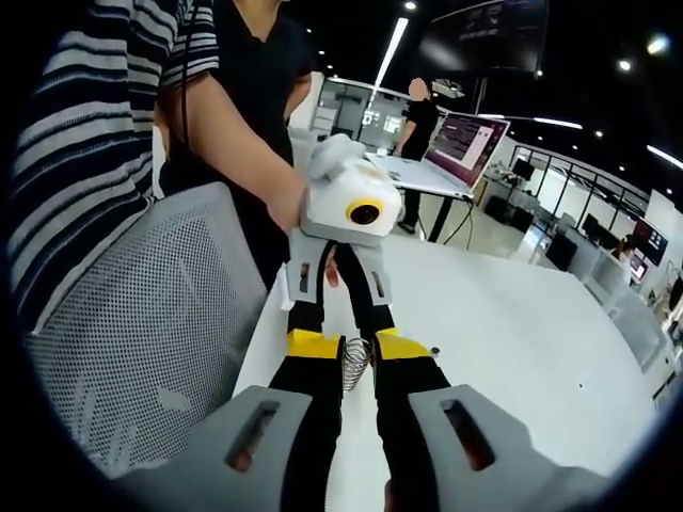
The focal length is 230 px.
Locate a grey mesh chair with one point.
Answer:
(140,321)

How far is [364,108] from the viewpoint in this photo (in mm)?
4576

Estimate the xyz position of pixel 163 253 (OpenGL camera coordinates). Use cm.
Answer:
(-17.5, -0.6, -15.8)

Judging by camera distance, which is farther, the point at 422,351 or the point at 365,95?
the point at 365,95

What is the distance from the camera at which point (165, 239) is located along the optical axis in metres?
0.16

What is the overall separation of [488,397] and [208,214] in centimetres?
43.1

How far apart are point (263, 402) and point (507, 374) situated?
38.5 centimetres

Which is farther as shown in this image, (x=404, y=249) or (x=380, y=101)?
(x=380, y=101)

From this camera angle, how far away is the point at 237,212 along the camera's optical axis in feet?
0.94

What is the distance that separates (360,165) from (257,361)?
0.23 metres

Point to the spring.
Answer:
[354,368]

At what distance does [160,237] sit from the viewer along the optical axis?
0.15 m

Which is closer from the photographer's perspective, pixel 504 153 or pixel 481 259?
pixel 481 259

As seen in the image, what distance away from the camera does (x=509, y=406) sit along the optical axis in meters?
0.20

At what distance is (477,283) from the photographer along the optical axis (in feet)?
1.64

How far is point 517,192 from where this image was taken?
3.81m

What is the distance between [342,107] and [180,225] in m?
5.50

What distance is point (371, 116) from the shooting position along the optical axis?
4609 millimetres

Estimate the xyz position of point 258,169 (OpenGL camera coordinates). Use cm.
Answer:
(-10.4, 8.8, -23.1)
